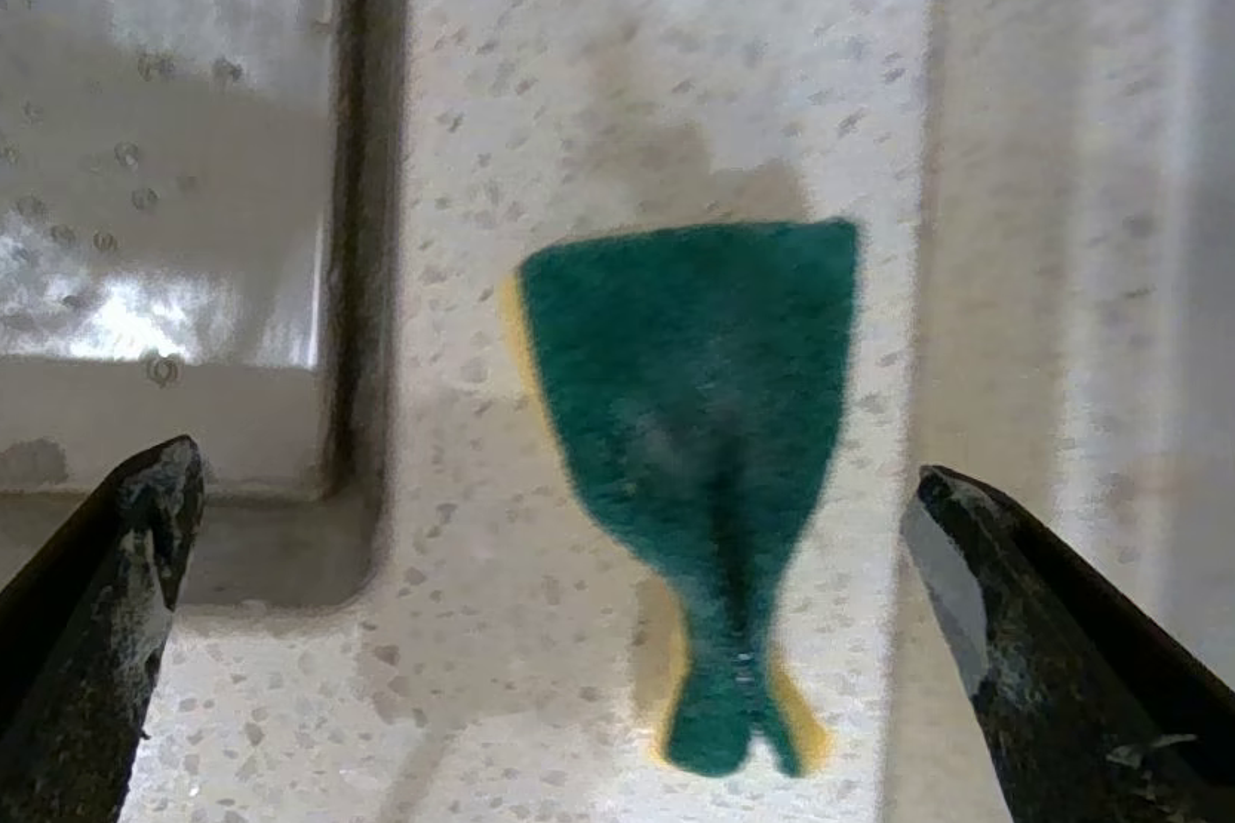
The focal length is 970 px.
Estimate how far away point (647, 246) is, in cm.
17.4
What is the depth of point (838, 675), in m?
0.19
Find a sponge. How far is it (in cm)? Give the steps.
Location: (684, 322)
Endpoints: (681, 229), (681, 767)
Size in pixels = 767 - 229 = 538 px
Actual size ~ 10.1 cm
Depth = focal length * actual size / size in pixels = 970 * 10.1 / 538 = 18.2 cm
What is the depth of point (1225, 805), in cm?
7.3
